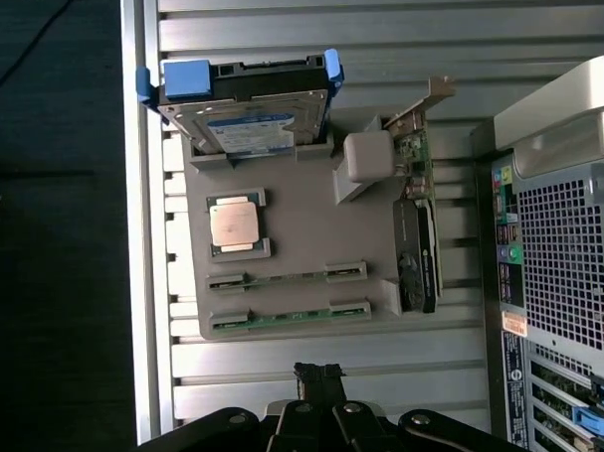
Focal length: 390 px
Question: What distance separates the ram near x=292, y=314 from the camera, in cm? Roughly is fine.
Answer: 36

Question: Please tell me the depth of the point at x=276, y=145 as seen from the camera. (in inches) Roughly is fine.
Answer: 13

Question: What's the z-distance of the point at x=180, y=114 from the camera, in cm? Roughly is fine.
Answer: 24

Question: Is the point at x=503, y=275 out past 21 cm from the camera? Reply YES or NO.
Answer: YES.

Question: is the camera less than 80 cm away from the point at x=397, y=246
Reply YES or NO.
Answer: YES.

